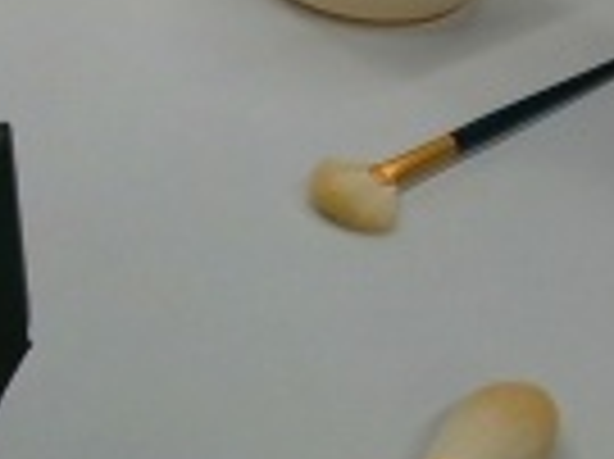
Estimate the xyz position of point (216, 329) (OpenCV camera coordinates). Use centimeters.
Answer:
(-2.3, 2.5, 26.1)

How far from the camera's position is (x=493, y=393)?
0.24 meters

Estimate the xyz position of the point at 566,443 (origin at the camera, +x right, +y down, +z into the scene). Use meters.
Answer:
(0.063, 0.051, 0.245)

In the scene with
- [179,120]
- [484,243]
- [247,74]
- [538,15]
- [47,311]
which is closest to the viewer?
[47,311]

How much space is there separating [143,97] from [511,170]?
0.13 m

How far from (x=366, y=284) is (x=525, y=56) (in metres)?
0.16

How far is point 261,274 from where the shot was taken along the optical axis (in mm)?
279

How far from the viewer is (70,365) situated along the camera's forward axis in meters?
0.25

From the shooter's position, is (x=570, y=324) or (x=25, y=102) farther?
(x=25, y=102)

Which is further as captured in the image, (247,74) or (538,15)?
(538,15)

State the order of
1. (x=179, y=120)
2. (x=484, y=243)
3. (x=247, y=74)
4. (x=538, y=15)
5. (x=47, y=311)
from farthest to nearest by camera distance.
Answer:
(x=538, y=15) > (x=247, y=74) > (x=179, y=120) > (x=484, y=243) > (x=47, y=311)

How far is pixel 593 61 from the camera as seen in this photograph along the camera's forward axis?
395mm

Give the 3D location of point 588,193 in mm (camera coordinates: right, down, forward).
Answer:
(93, -12, 324)

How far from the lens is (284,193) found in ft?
1.01

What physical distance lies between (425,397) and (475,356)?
0.02 meters

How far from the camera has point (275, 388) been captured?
0.25m

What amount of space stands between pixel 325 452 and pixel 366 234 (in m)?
0.08

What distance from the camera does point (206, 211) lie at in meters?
0.30

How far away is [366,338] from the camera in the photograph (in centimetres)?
26.4

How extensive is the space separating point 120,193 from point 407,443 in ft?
0.38

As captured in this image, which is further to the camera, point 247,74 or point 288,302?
point 247,74

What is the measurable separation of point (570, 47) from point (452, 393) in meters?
0.20

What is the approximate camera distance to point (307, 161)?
1.057 feet
